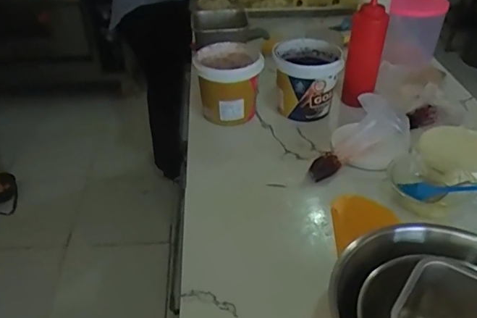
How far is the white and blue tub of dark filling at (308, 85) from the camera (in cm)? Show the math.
Edges: (308, 38), (308, 121)
Real size ≈ 16.6 cm
Size in pixels = 121 - 38 = 83 px
Focal length ≈ 440 px
Depth = focal length * real size / size in pixels = 440 * 16.6 / 83 = 88.0 cm
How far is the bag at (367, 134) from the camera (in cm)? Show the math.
Edges: (376, 93), (314, 181)
Real size ≈ 17.4 cm
Size in pixels = sqrt((376 - 314)^2 + (181 - 93)^2) = 108 px
Depth = focal length * real size / size in pixels = 440 * 17.4 / 108 = 70.9 cm
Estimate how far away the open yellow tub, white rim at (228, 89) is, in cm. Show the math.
Edges: (228, 42), (228, 125)
Real size ≈ 16.6 cm
Size in pixels = 125 - 42 = 83 px
Depth = focal length * real size / size in pixels = 440 * 16.6 / 83 = 88.0 cm
